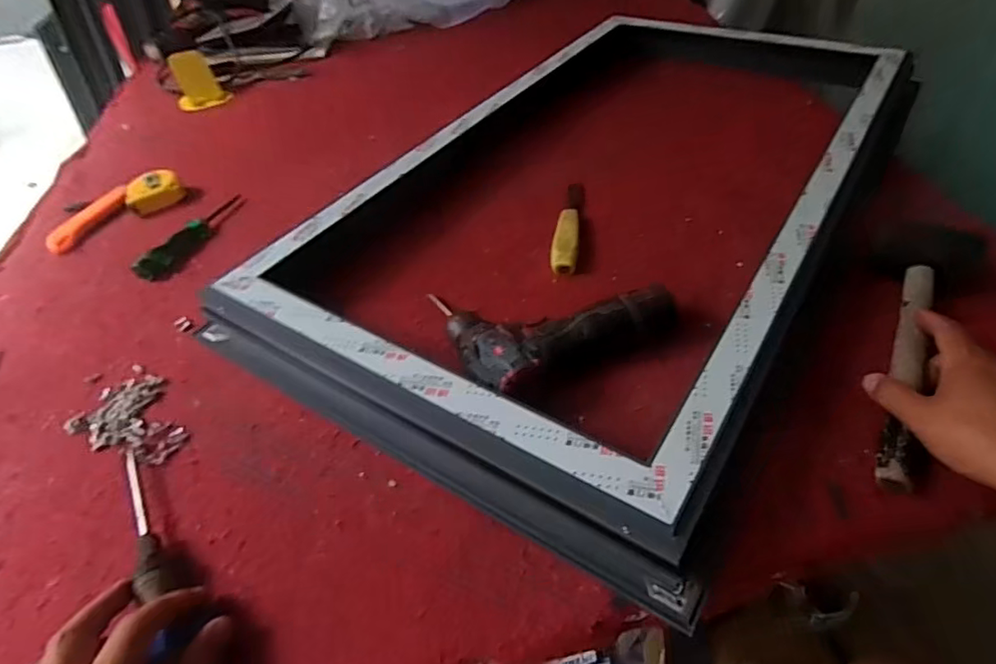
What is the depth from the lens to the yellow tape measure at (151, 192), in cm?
80.4
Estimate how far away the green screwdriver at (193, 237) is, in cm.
73.3
